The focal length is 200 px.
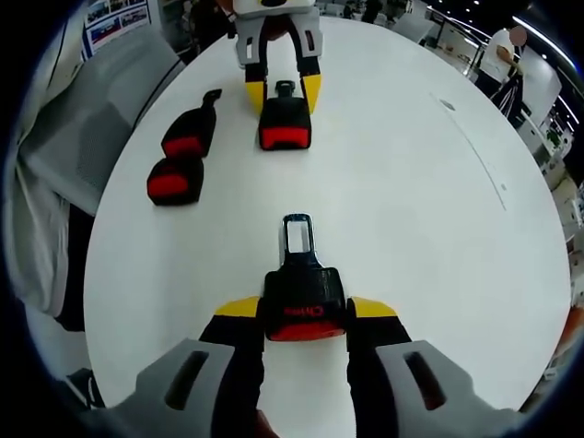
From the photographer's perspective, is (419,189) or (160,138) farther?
(160,138)

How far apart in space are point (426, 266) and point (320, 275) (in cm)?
10.5

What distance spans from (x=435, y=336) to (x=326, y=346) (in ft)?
0.33

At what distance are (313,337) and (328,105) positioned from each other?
0.901ft

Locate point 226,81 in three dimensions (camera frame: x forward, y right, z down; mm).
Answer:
(278, -122, -251)

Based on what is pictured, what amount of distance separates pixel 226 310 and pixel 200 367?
41 millimetres

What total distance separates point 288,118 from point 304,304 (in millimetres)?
164

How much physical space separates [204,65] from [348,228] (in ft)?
1.65

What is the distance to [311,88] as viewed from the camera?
18.5cm

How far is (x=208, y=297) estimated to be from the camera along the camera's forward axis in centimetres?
13.1

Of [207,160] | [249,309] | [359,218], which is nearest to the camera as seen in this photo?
[249,309]

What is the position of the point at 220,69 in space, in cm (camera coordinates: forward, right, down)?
(30.9, -15.6, -32.1)

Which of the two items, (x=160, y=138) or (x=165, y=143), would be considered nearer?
(x=165, y=143)

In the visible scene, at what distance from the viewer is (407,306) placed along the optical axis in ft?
0.42

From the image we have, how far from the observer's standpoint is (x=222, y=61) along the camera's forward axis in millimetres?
337

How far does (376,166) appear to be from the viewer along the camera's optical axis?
192 millimetres

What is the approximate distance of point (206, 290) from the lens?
133 millimetres

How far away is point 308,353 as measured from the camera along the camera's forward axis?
0.376ft

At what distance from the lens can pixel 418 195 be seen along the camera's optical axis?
0.583ft

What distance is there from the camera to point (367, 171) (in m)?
0.19

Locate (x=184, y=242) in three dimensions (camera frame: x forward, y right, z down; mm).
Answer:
(150, -92, 20)

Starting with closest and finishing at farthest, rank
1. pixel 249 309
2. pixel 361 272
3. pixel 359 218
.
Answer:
pixel 249 309, pixel 361 272, pixel 359 218

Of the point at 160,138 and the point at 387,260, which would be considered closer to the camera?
the point at 387,260
